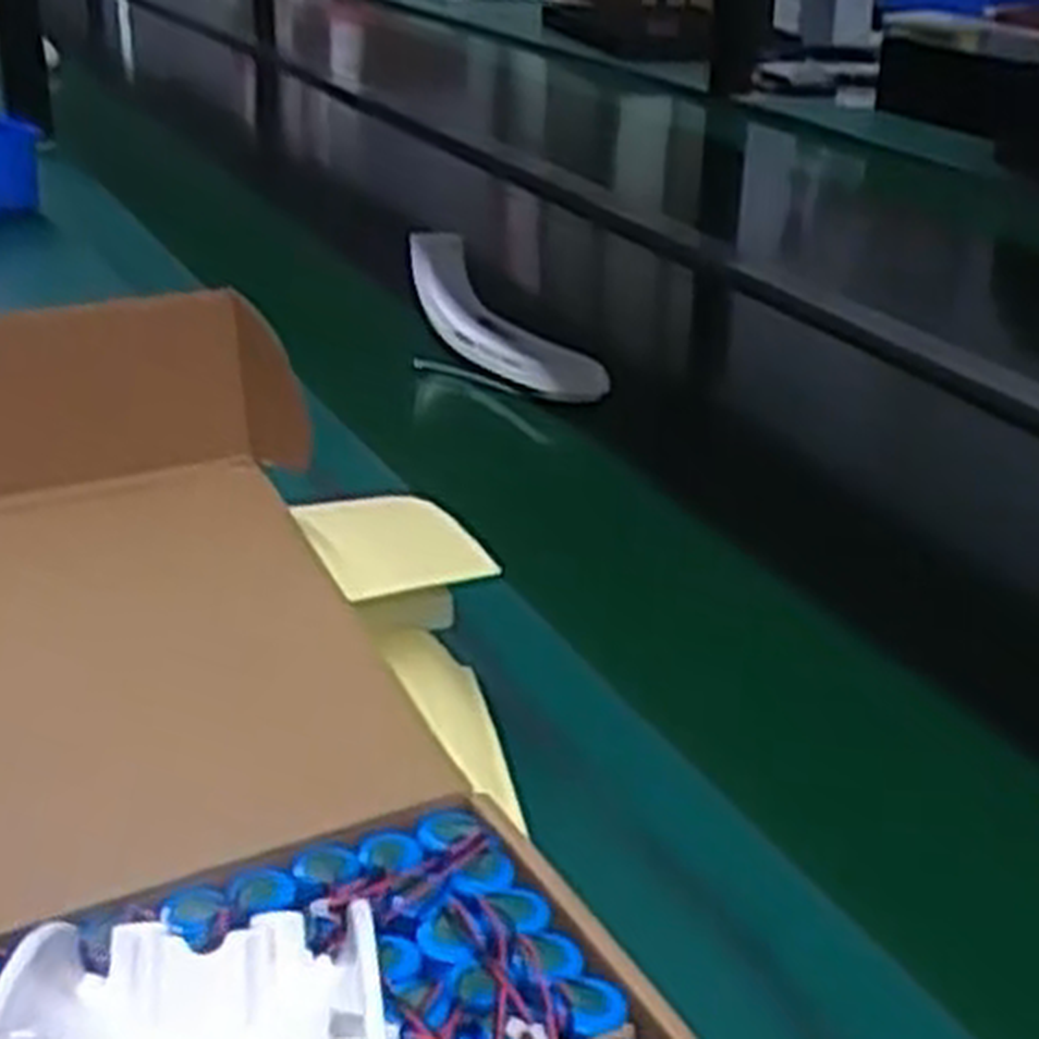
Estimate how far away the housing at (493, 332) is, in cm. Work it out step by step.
Edges: (410, 234), (597, 402)
Actual size ≈ 17.3 cm
Size in pixels = √((597 - 410)² + (402 - 234)²) = 251 px
Focal length ≈ 1440 px
Depth = focal length × actual size / size in pixels = 1440 × 17.3 / 251 = 99.3 cm
